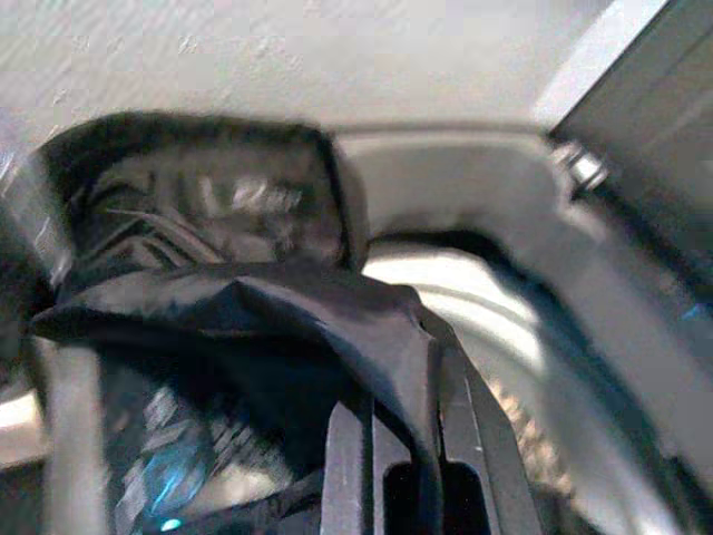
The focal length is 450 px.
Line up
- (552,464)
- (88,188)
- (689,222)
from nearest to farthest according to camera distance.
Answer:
1. (88,188)
2. (689,222)
3. (552,464)

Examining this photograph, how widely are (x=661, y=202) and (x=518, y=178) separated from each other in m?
0.10

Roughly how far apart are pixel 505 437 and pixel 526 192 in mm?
335

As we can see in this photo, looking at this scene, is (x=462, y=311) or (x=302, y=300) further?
(x=462, y=311)

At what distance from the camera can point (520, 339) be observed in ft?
1.39

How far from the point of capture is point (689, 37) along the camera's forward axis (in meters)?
0.32

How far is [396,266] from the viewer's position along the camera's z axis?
0.40m

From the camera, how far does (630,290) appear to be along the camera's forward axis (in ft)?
1.08

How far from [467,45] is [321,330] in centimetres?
45.6

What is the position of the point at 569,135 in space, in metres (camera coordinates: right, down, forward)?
(0.174, -0.105, 0.369)

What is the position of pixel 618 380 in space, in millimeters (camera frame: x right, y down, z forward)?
(211, 95, 363)

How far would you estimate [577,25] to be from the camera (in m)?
0.48

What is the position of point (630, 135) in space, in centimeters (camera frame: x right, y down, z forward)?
(21.3, -10.0, 35.1)

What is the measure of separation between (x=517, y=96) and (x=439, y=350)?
20.37 inches

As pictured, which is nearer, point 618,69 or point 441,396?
point 441,396

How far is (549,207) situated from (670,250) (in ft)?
0.29

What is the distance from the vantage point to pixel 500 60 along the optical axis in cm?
48.2

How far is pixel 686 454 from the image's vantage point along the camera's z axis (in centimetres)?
32.0

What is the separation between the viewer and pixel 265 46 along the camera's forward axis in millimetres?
392

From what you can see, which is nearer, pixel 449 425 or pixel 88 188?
pixel 449 425

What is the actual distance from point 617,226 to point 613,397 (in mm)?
143

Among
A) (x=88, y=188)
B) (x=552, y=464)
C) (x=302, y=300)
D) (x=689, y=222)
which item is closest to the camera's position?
(x=302, y=300)

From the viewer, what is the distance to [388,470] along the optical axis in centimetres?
6.6
